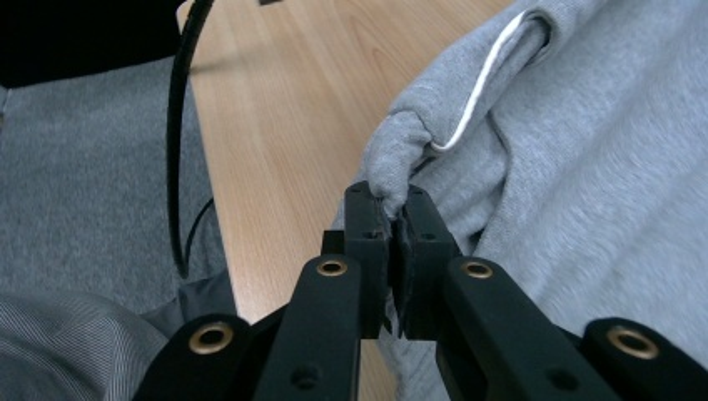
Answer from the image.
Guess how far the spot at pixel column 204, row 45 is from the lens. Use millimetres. 289
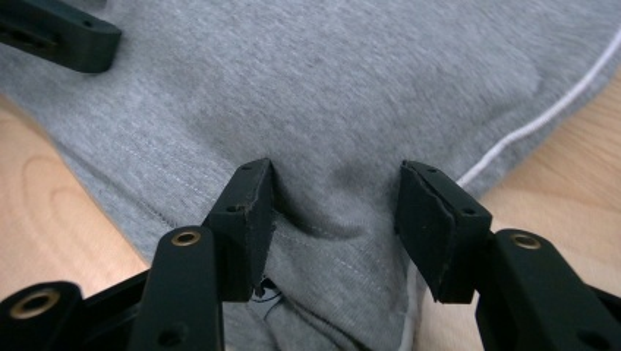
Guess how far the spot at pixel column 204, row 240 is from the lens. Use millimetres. 67
